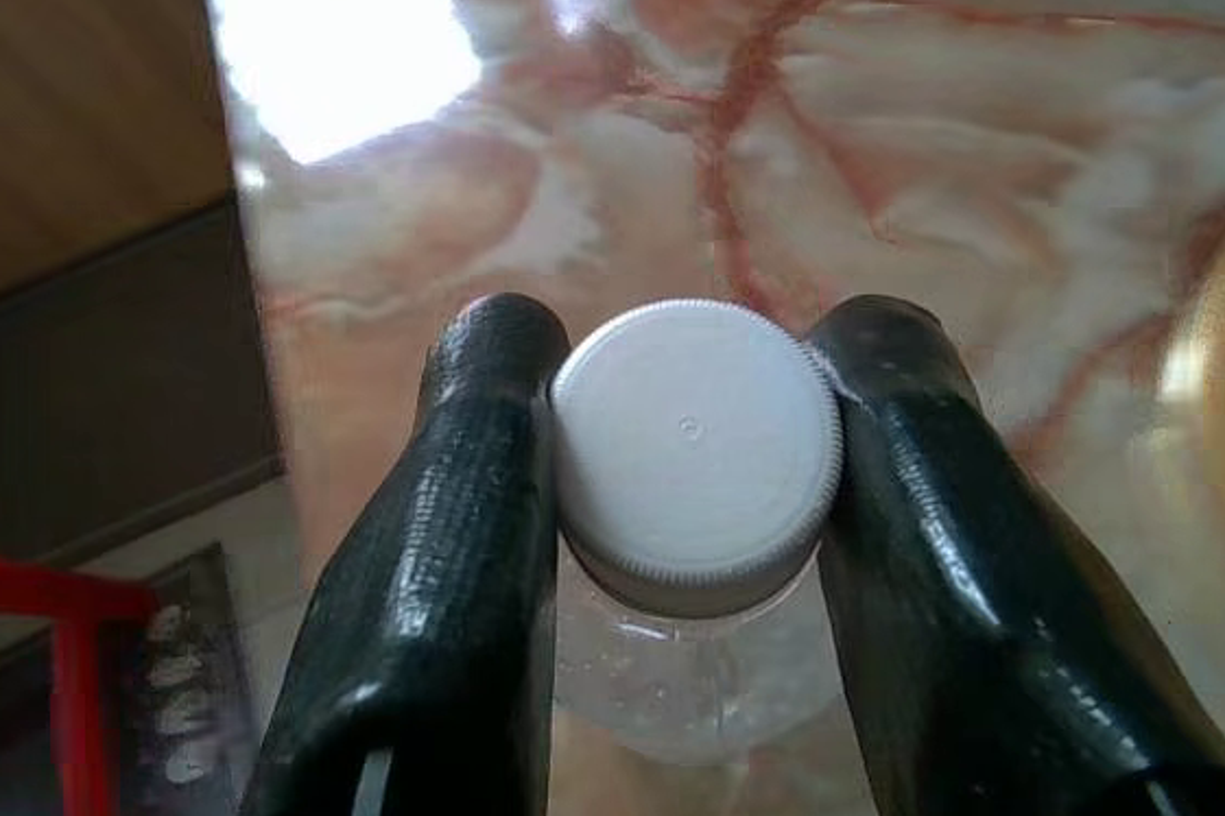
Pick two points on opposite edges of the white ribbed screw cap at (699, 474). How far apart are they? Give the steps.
Actual size ~ 3.1 cm
Endpoints: (691, 299), (707, 615)
Size in the image = sqrt((707 - 691)**2 + (615 - 299)**2) = 316 px
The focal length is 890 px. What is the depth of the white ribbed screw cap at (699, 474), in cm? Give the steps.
Distance = focal length * actual size / size in the image = 890 * 3.1 / 316 = 8.7 cm
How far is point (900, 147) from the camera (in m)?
0.259
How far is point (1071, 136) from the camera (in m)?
0.251
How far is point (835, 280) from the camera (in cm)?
23.8
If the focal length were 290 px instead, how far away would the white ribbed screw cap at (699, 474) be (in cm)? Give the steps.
Distance = focal length * actual size / size in the image = 290 * 3.1 / 316 = 2.8 cm
